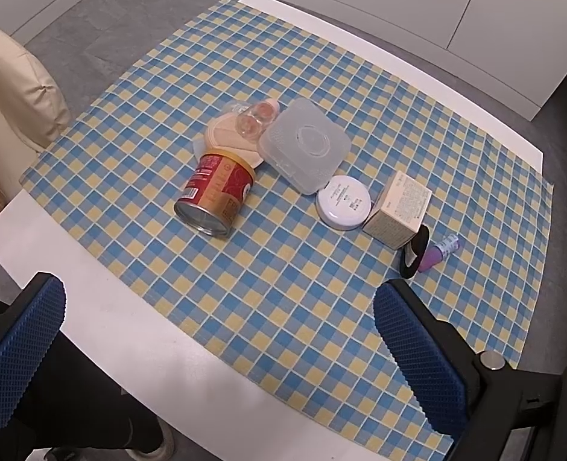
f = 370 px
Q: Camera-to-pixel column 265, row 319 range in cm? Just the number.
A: 33.2
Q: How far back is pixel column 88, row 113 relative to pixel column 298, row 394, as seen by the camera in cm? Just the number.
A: 7.6
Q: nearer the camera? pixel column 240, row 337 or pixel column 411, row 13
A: pixel column 240, row 337
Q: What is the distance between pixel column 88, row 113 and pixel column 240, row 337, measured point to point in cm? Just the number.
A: 31.3
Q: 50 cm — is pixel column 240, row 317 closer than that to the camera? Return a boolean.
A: true
